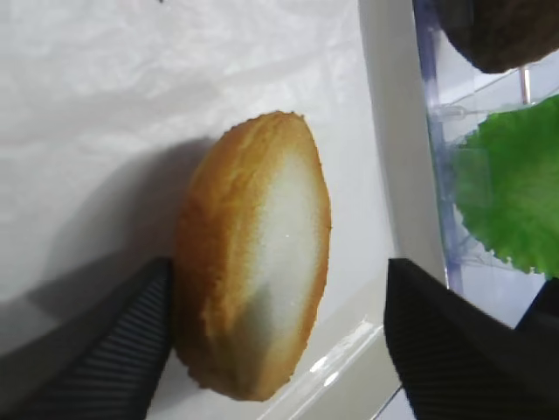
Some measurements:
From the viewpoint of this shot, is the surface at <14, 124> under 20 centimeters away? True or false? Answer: True.
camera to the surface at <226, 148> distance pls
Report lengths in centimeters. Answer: I'd say 12.3 centimeters.
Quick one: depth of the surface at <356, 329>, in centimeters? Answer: Approximately 23.9 centimeters.
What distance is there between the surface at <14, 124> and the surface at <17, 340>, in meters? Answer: ~0.063 meters
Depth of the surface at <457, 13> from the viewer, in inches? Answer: Maybe 9.7 inches.
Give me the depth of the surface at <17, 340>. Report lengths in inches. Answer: The surface at <17, 340> sits about 5.0 inches away.
